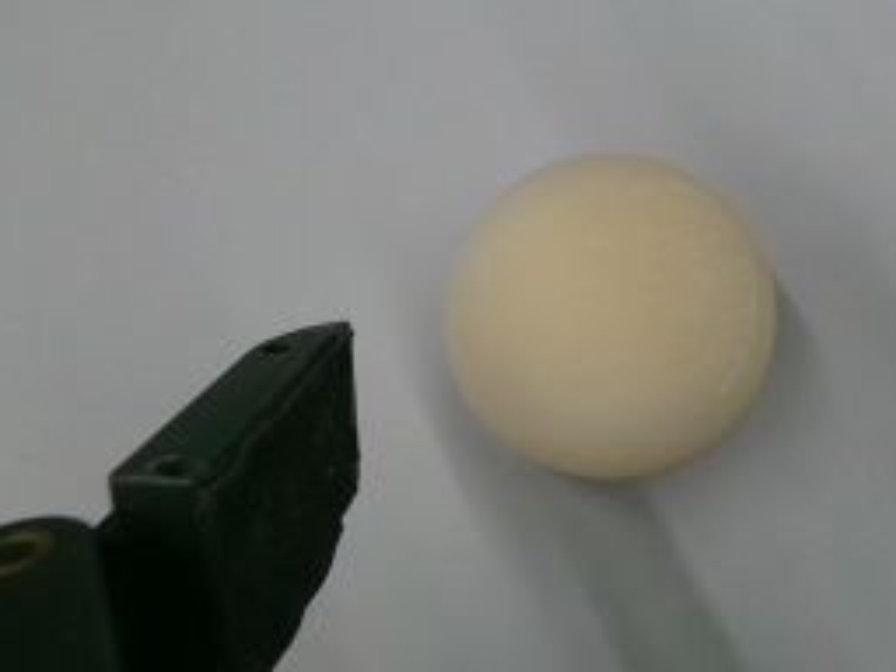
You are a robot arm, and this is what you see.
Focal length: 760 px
Q: For this image, determine the depth of the ball at x=610, y=323. (Unit: m)
A: Roughly 0.143m.
Q: Teleop here, how wide is the ball at x=610, y=323 so I can set the jaws? (Unit: m)
A: Something like 0.067m.
